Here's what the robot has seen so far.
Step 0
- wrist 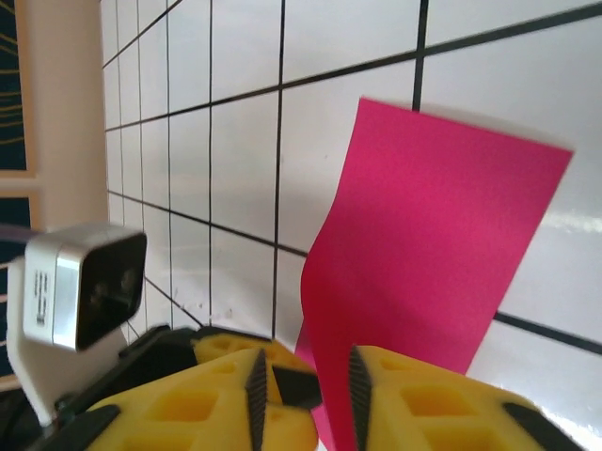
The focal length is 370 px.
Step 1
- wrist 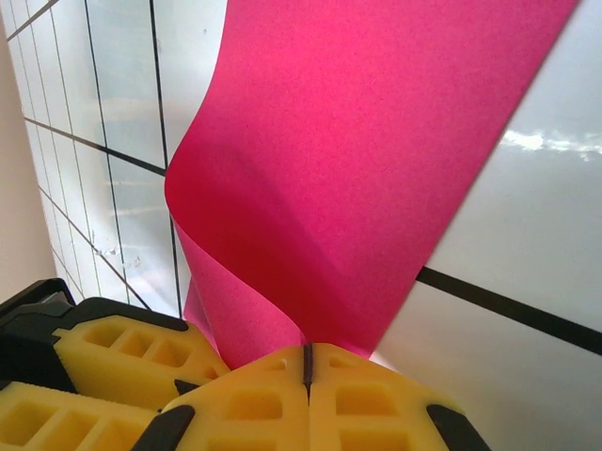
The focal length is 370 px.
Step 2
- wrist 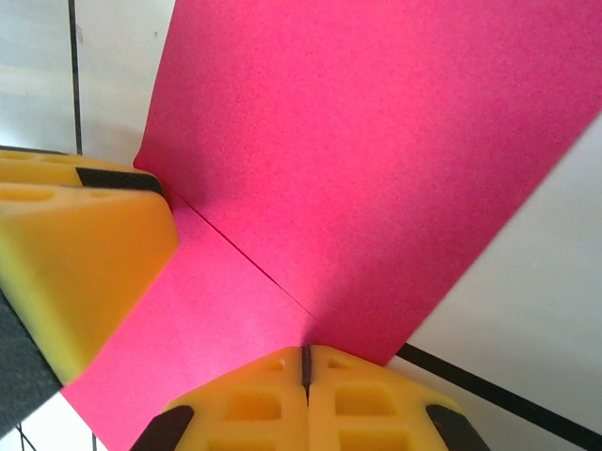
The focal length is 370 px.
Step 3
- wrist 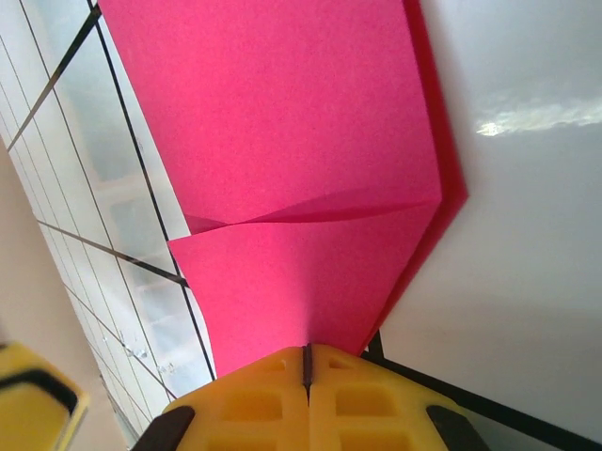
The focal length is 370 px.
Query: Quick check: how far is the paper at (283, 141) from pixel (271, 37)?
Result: 1.9 cm
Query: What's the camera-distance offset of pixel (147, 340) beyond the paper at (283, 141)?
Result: 17.1 cm
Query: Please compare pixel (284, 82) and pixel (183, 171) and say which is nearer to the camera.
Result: Pixel (284, 82)
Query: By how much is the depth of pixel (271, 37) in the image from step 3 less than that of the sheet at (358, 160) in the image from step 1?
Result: 2.1 cm
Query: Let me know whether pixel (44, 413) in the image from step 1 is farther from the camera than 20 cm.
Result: No
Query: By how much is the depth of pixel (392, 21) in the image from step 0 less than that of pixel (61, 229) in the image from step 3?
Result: 21.2 cm
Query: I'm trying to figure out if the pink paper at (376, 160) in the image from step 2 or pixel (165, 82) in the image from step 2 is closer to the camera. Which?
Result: The pink paper at (376, 160) in the image from step 2
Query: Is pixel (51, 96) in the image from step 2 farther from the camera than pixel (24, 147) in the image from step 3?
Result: No
